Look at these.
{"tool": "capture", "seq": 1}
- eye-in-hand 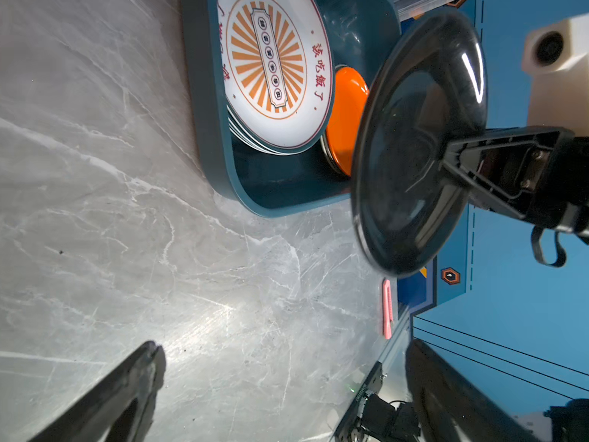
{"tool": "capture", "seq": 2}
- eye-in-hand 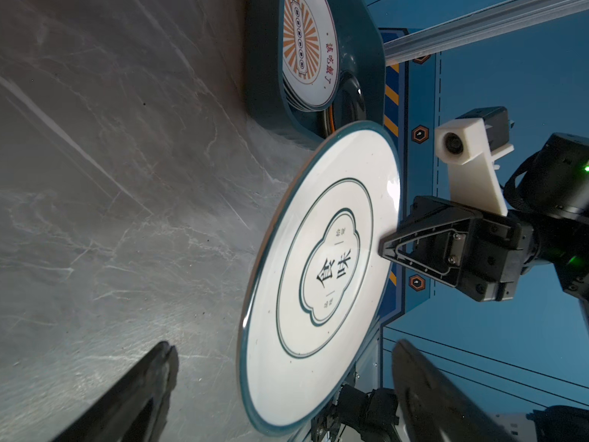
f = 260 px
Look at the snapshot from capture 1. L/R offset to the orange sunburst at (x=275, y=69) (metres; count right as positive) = -0.005
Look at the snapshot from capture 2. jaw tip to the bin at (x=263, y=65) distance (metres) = 0.269
